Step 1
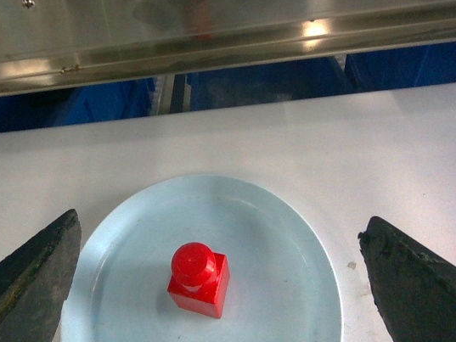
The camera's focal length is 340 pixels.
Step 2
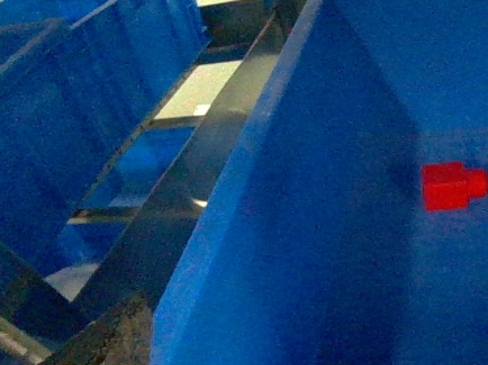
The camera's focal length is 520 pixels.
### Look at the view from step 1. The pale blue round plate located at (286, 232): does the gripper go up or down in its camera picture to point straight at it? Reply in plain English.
Should be down.

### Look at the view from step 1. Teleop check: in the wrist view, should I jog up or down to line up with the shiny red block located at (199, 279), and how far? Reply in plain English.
Target offset 88 millimeters down.

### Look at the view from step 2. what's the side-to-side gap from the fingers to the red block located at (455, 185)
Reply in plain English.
Best guess: 102 millimeters to the right.

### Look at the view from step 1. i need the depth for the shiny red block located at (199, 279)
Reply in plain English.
Approximately 188 millimeters.

